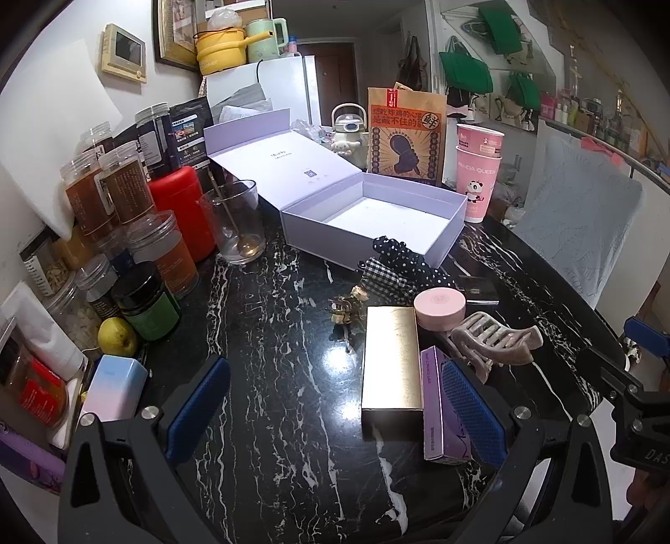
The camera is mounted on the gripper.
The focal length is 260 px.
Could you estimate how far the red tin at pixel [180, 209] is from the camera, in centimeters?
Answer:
The depth is 32.3 centimeters.
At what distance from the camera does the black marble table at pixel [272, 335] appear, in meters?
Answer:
0.266 meters from the camera.
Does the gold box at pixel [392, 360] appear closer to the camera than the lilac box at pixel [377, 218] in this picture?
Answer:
Yep.
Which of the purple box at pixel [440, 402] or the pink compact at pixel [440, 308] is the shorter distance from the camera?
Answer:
Should be the purple box.
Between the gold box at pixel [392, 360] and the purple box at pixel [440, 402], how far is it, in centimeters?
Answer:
roughly 5.2 centimeters
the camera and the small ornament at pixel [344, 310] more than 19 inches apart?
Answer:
Nope.
